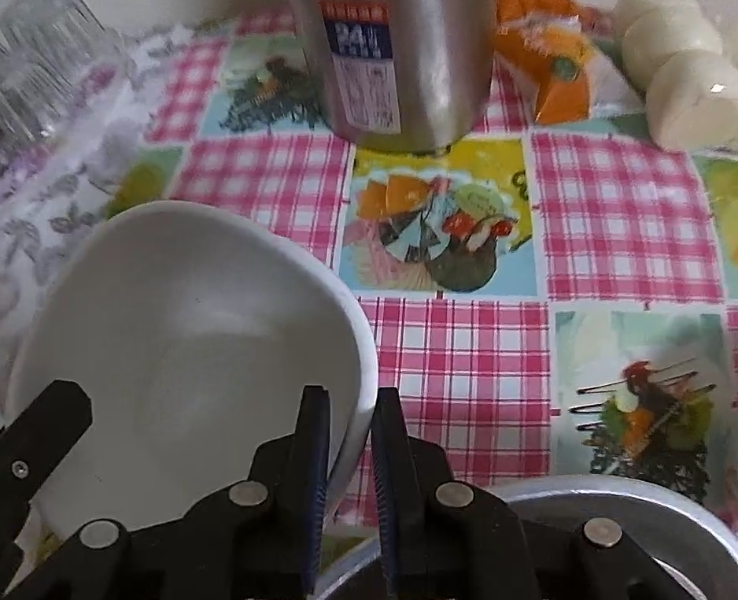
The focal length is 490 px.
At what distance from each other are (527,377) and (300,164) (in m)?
0.199

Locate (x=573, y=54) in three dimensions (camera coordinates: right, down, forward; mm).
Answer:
(140, -162, 274)

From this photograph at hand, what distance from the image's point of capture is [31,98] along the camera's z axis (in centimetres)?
30.3

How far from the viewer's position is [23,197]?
0.342 meters

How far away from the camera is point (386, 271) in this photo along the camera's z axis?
0.903 ft

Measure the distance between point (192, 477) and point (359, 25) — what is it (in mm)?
221

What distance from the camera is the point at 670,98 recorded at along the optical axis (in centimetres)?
24.5

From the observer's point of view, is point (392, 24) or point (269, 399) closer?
point (269, 399)

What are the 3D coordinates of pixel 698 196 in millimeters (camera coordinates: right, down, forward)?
(225, -66, 267)

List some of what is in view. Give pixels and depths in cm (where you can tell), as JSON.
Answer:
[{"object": "metal basin", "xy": [727, 545]}, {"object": "large white bowl", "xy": [177, 331], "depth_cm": 17.1}, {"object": "orange packet", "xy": [546, 50], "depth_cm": 27.7}]

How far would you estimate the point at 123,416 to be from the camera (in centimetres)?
15.8

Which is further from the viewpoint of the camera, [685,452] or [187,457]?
[685,452]

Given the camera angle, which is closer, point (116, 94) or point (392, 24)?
point (392, 24)

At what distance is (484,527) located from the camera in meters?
0.072

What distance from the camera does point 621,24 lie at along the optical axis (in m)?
0.290

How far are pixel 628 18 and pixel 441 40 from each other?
7.16 inches

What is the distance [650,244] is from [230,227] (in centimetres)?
24.8

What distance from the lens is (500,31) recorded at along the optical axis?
303 millimetres
